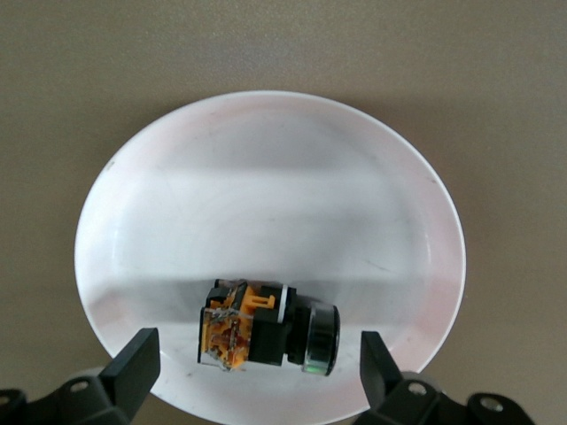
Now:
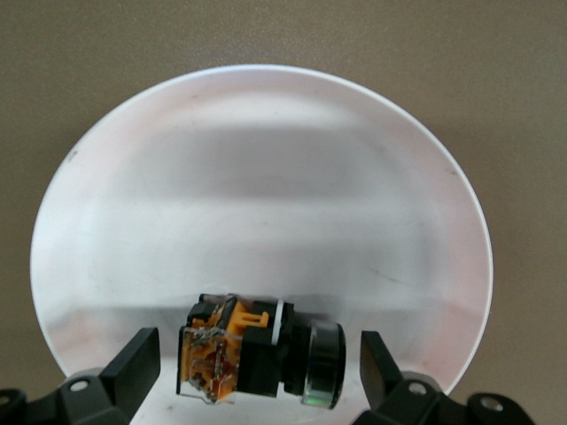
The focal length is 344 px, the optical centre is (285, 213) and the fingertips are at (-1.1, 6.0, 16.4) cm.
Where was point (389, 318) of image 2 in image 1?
[378, 300]
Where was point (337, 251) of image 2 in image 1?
[334, 243]
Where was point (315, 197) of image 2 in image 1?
[316, 197]
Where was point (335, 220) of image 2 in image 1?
[332, 218]
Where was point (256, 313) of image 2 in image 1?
[264, 296]
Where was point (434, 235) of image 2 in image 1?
[417, 232]
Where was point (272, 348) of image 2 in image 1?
[278, 326]
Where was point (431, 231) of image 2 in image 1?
[415, 228]
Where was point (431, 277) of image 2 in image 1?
[414, 266]
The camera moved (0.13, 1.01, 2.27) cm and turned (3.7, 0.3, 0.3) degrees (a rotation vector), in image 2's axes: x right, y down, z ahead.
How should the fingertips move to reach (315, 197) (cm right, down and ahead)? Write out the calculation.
In image 1: (316, 197)
Lens distortion: small
With the camera's turn undone = (316, 197) rotated by (-3.7, -0.3, -0.3) degrees = (314, 219)
Parallax in y = 219 - 197 = 22 px
Pixels from centre = 219 - 213 = 6 px
Depth = (focal length × move down - pixels from centre × move ahead) / parallax = (344 × 1.01 - 6 × 2.27) / 22 = (347.44 - 13.62) / 22 = 333.82 / 22 = 15.2 cm
Right of the camera = (x - centre x) × depth / focal length = (315 - 285) × 15.2 / 344 = 1.3 cm
Down from the camera = (y - centre y) × depth / focal length = (197 - 213) × 15.2 / 344 = -0.7 cm
From the fingertips = (right, down, depth) - fingertips = (1.3, -0.7, 15.2) - (-1.1, 6.0, 16.4) = (2.4, -6.7, -1.2) cm
Between the fingers? no
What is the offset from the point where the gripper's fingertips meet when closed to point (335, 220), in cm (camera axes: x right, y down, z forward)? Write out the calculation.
In image 1: (332, 218)
Lens distortion: small
With the camera's turn undone = (332, 218) rotated by (-3.7, -0.3, -0.3) degrees = (330, 240)
Parallax in y = 240 - 220 = 20 px
Pixels from centre = 240 - 213 = 27 px
Depth = (focal length × move down - pixels from centre × move ahead) / parallax = (344 × 1.01 - 27 × 2.27) / 20 = (347.44 - 61.29) / 20 = 286.15 / 20 = 14.3 cm
Right of the camera = (x - centre x) × depth / focal length = (335 - 285) × 14.3 / 344 = 2.1 cm
Down from the camera = (y - centre y) × depth / focal length = (220 - 213) × 14.3 / 344 = 0.3 cm
From the fingertips = (right, down, depth) - fingertips = (2.1, 0.3, 14.3) - (-1.1, 6.0, 16.4) = (3.2, -5.7, -2.1) cm
Between the fingers? no
